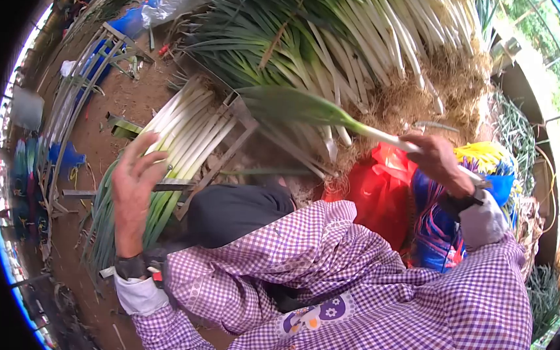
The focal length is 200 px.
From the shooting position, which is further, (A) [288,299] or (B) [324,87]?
(B) [324,87]

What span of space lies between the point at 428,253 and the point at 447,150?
391 mm

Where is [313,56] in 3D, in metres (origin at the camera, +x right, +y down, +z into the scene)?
(0.100, -0.380, 0.560)

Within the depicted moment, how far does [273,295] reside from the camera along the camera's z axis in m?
0.38

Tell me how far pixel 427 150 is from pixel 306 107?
33.5 centimetres

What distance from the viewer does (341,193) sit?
0.74 metres

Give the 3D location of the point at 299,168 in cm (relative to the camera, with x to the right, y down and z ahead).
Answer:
(7.9, -2.7, 80.1)

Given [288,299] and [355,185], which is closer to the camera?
[288,299]

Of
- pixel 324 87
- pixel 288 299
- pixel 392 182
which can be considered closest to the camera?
pixel 288 299

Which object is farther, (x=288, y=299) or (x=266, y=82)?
(x=266, y=82)

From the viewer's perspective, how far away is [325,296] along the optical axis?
0.36 m

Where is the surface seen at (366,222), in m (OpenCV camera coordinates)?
(0.349, 0.195, 0.751)

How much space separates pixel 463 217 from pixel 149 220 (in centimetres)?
83.6

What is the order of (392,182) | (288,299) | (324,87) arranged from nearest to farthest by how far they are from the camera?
(288,299)
(324,87)
(392,182)

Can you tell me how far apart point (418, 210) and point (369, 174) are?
0.788ft

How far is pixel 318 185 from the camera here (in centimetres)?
77.3

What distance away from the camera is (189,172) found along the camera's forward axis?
23.61 inches

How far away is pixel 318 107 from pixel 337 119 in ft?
0.20

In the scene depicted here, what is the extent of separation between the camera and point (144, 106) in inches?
35.44

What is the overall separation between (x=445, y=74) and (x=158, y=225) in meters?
1.01

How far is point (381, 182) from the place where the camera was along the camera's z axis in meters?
0.72

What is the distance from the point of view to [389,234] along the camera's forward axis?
764mm

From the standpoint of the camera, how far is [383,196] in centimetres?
69.7
